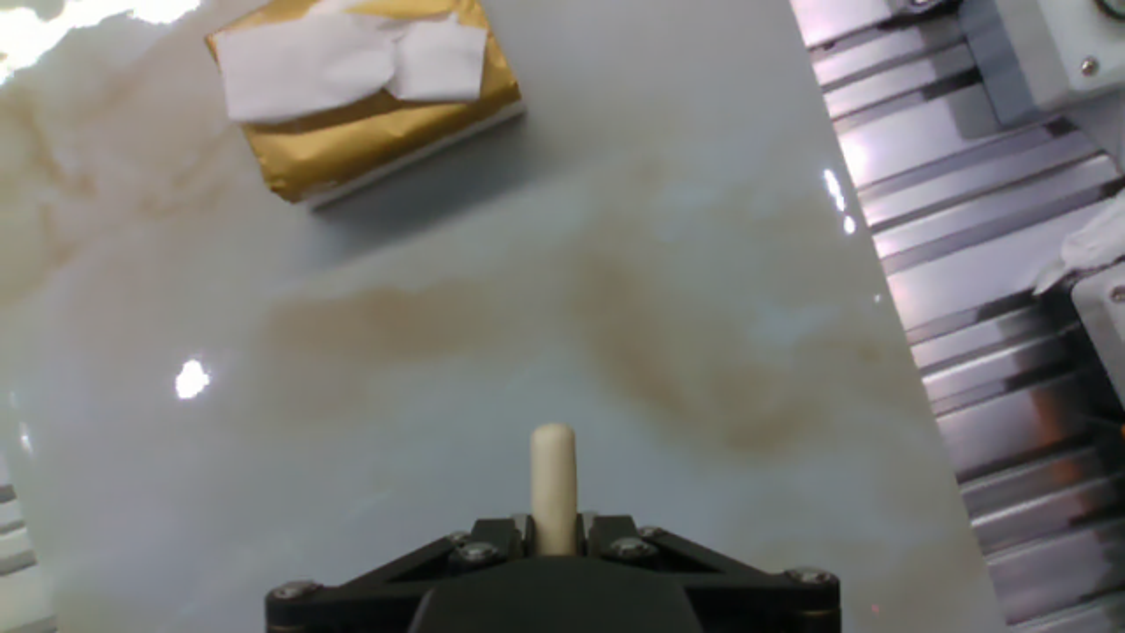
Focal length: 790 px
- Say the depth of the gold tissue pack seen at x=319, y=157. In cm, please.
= 38.2
